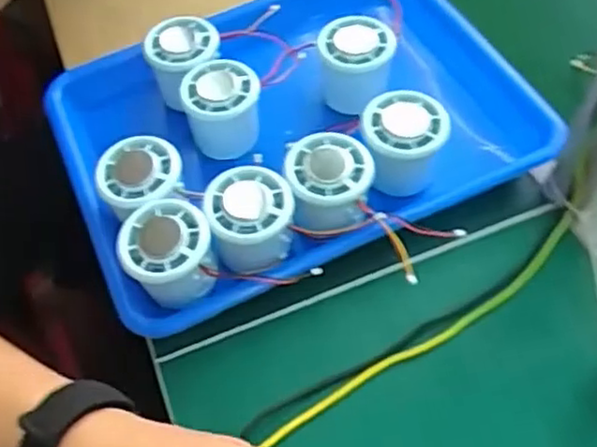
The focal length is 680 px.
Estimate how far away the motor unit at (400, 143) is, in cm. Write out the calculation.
Edge pixels: (405, 90), (405, 197)
Actual span: about 7.5 cm
Span in the image = 197 - 90 = 107 px
Distance = focal length * actual span / span in the image = 680 * 7.5 / 107 = 47.7 cm
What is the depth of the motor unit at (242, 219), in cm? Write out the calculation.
Edge pixels: (248, 165), (248, 274)
Actual span: about 7.1 cm
Span in the image = 274 - 165 = 109 px
Distance = focal length * actual span / span in the image = 680 * 7.1 / 109 = 44.3 cm
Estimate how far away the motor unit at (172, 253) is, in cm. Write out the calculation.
Edge pixels: (166, 198), (167, 308)
Actual span: about 7.1 cm
Span in the image = sqrt((167 - 166)^2 + (308 - 198)^2) = 110 px
Distance = focal length * actual span / span in the image = 680 * 7.1 / 110 = 43.9 cm
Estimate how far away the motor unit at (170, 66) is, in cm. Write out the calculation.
Edge pixels: (214, 25), (164, 102)
Actual span: about 7.2 cm
Span in the image = sqrt((214 - 164)^2 + (102 - 25)^2) = 92 px
Distance = focal length * actual span / span in the image = 680 * 7.2 / 92 = 53.2 cm
